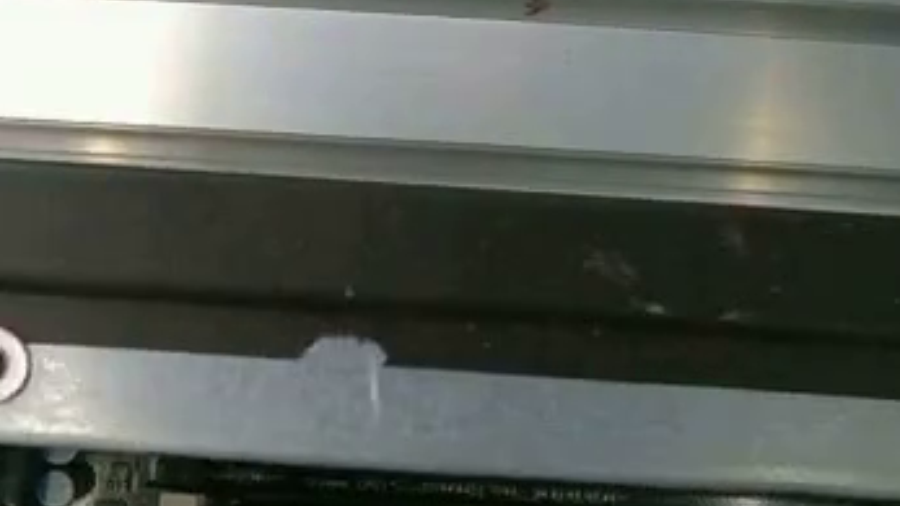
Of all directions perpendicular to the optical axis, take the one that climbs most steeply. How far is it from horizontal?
8°.
